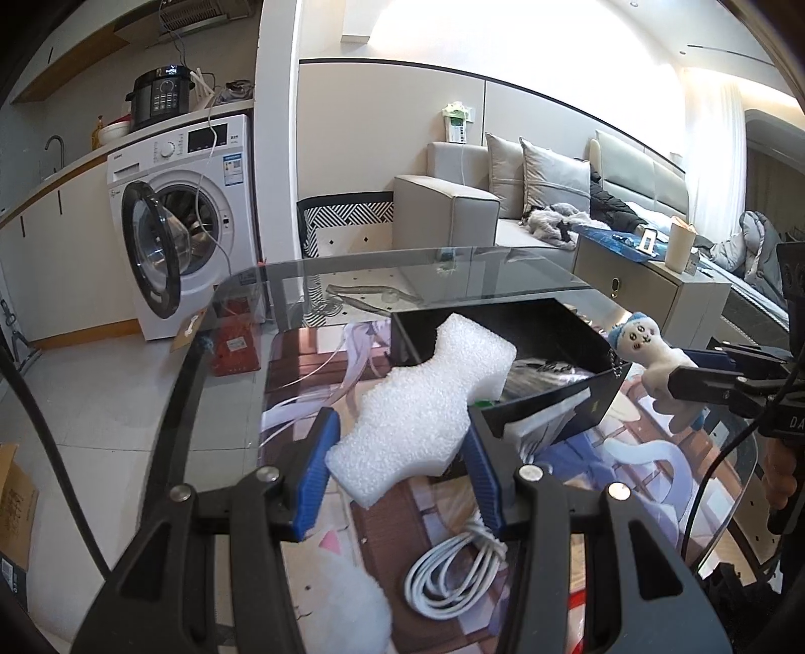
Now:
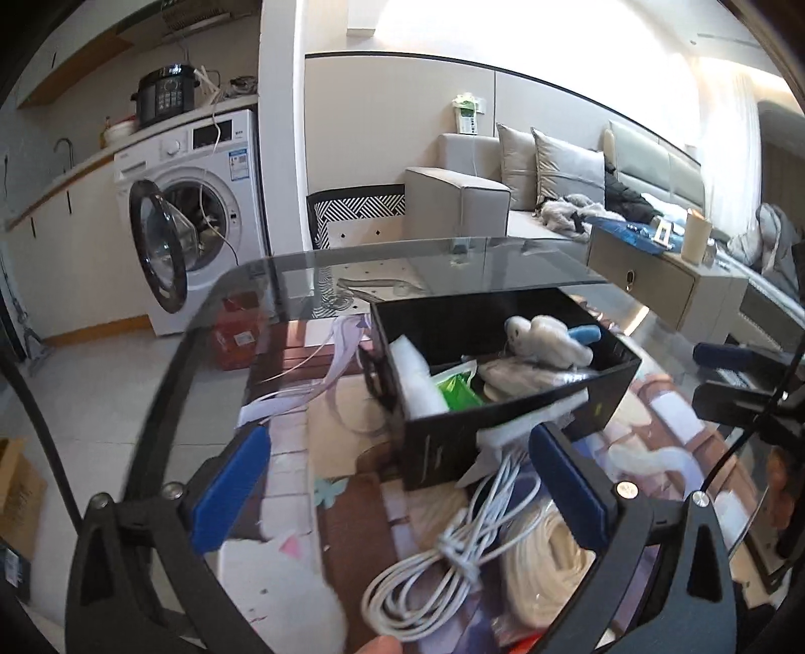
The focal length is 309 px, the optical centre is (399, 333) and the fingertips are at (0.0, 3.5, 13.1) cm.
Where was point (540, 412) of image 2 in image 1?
[553, 407]
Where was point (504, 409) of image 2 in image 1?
[522, 405]
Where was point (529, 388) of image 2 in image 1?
[535, 388]
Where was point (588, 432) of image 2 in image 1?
[585, 427]
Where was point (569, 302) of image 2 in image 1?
[565, 310]
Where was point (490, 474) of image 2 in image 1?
[510, 463]
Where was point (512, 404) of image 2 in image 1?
[525, 402]
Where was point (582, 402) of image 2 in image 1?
[585, 399]
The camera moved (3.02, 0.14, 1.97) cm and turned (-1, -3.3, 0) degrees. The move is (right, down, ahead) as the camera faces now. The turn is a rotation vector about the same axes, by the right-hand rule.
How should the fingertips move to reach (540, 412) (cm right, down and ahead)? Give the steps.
Same point in image 1: (553, 407)
Lens distortion: too large to triangulate
Estimated depth ≈ 13.8 cm
Right of the camera ≈ 6.9 cm
Down from the camera ≈ 3.9 cm
Offset = (right, down, depth) − fingertips = (6.9, 3.9, 13.8) − (0.0, 3.5, 13.1) = (6.9, 0.4, 0.7) cm
Between the fingers? no
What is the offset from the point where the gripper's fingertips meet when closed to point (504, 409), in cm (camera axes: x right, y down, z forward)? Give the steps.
Same point in image 1: (522, 405)
Lens distortion: too large to triangulate
Estimated depth ≈ 15.1 cm
Right of the camera ≈ 5.4 cm
Down from the camera ≈ 3.9 cm
Offset = (right, down, depth) − fingertips = (5.4, 3.9, 15.1) − (0.0, 3.5, 13.1) = (5.4, 0.4, 2.0) cm
Between the fingers? no
